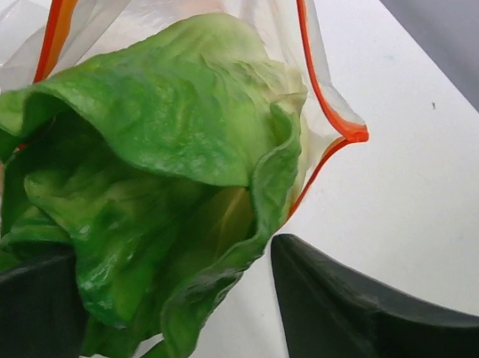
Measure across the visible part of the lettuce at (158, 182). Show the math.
Actual size ≈ 7.1 cm
Opposite edges: (45, 80), (249, 264)
Apparent size = √((249 − 45)² + (264 − 80)²) = 275 px
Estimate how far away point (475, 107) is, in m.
0.518
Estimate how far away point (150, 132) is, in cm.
9.6
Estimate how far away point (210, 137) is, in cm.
10.1
